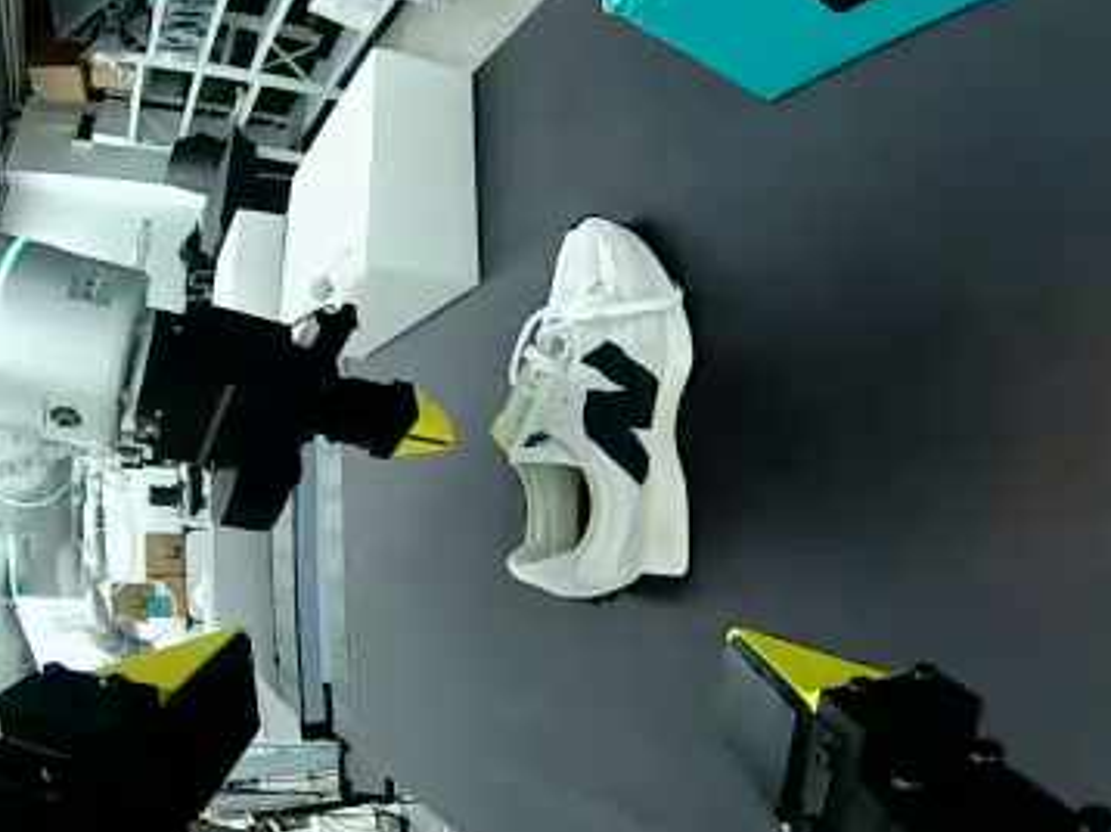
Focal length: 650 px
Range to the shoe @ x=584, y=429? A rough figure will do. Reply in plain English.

The range from the camera to the shoe @ x=584, y=429 is 17in.

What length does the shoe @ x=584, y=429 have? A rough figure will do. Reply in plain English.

The true length of the shoe @ x=584, y=429, not its pixel size, is 11in.

